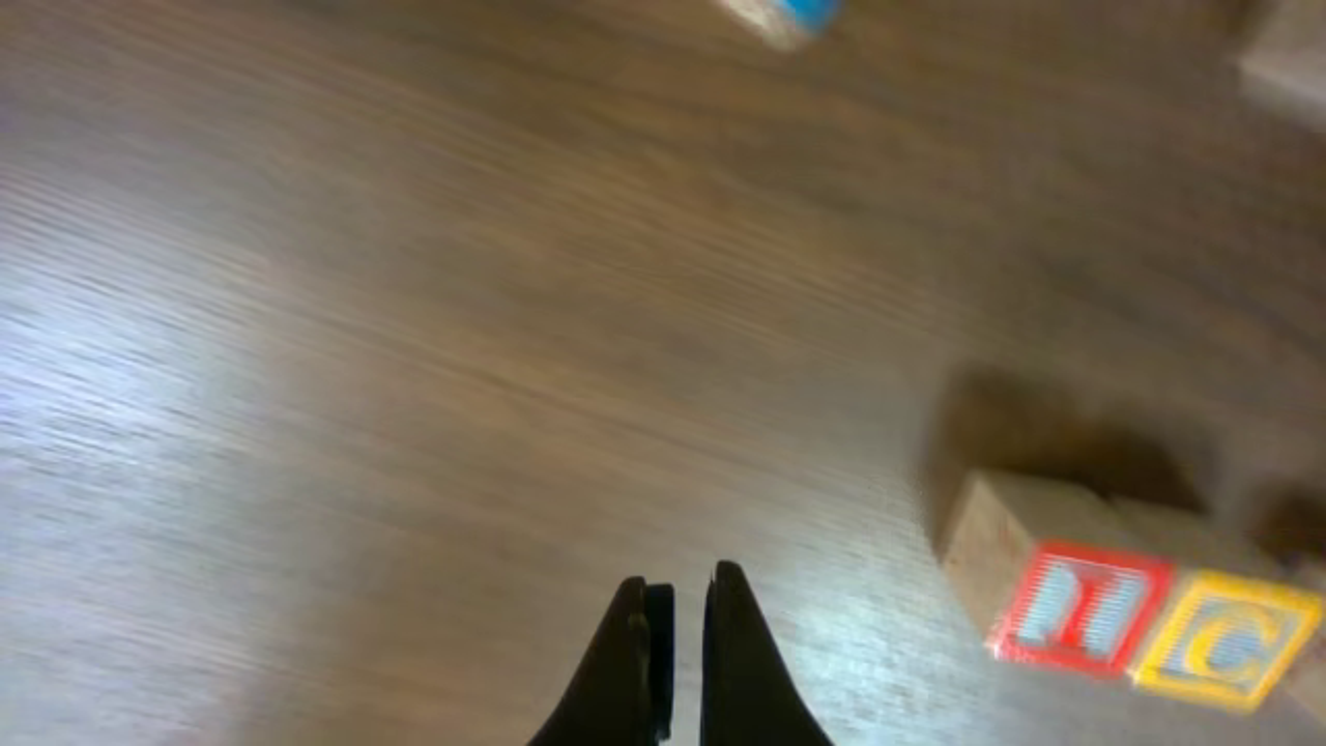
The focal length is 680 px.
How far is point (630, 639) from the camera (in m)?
0.075
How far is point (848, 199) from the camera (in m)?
0.141
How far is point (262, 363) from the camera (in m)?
0.156
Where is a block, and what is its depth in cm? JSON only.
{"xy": [1057, 581], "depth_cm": 13.6}
